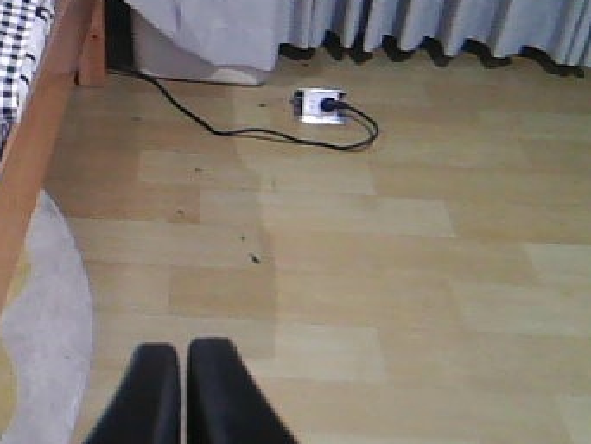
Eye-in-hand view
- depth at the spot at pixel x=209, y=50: 2.02 m.
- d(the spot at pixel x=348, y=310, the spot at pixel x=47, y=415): 0.55 m.
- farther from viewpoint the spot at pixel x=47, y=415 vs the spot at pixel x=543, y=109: The spot at pixel x=543, y=109.
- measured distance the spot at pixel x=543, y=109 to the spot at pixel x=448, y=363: 0.96 m.
